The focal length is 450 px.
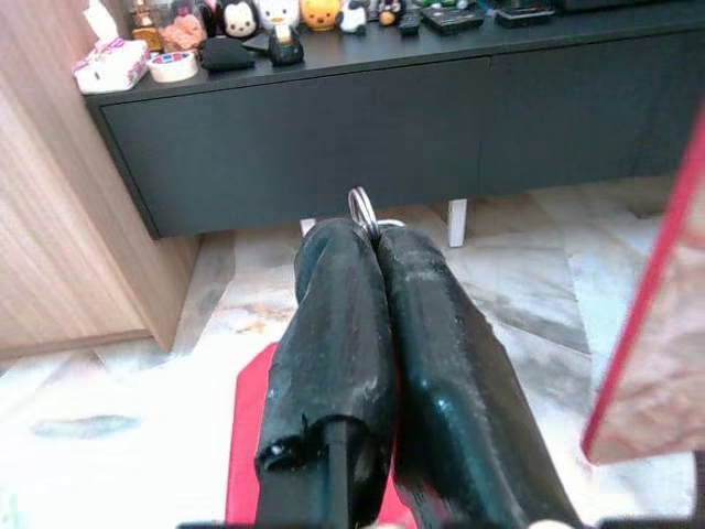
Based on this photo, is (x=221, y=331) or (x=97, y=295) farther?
(x=221, y=331)

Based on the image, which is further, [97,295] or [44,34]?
[97,295]

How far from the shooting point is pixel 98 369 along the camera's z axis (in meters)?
1.041

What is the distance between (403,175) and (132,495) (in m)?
0.841

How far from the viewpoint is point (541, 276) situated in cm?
111.6

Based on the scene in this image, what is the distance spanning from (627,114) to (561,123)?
0.477 ft

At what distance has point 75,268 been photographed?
2.884 ft

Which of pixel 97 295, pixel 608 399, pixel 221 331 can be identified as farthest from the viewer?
pixel 221 331

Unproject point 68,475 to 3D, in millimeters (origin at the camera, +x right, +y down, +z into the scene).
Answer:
(-544, 431, 853)

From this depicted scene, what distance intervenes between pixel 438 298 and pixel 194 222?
103.9 centimetres

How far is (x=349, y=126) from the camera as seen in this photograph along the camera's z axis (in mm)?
915

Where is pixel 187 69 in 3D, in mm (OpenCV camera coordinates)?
(-317, -369, 871)

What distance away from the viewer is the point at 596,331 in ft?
3.184

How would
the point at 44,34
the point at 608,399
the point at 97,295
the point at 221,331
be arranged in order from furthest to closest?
the point at 221,331 > the point at 97,295 > the point at 44,34 > the point at 608,399

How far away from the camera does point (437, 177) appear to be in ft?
3.310

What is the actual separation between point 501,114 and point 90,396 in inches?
43.21

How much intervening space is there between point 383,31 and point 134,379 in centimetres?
98.2

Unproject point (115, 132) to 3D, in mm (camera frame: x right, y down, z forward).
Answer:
(-469, -248, 885)

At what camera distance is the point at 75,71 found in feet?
2.703

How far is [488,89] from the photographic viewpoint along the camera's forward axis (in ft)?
2.924

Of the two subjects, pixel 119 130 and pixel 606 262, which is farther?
pixel 606 262

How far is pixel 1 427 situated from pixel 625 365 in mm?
1181

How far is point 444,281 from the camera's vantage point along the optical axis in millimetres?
69
